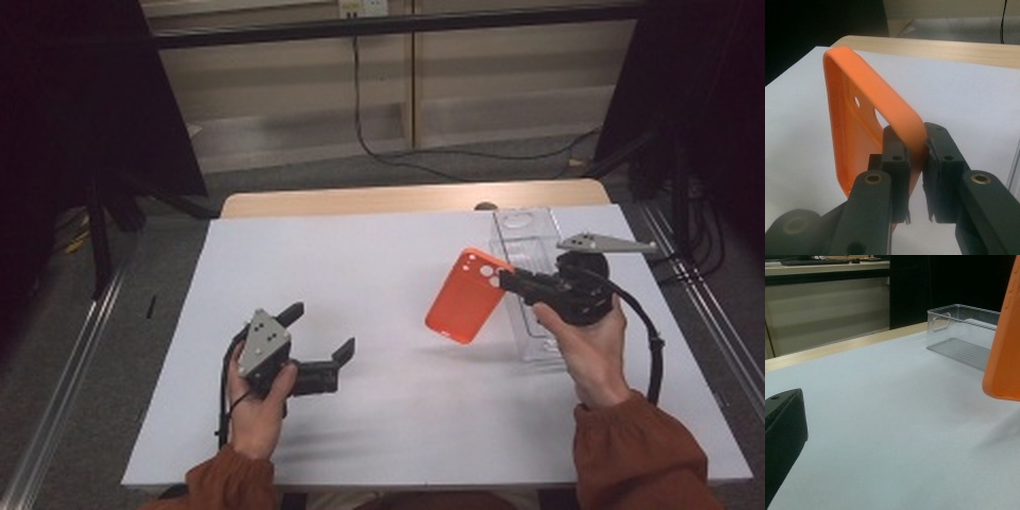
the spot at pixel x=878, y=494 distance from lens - 19.0 cm
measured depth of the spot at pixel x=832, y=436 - 24.8 cm
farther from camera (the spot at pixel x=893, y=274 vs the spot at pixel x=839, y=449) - the spot at pixel x=893, y=274
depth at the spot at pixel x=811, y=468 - 21.2 cm
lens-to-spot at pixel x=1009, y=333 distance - 22.6 cm
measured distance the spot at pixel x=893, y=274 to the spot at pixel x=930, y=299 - 27.2 cm
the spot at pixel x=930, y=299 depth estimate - 144.7 cm
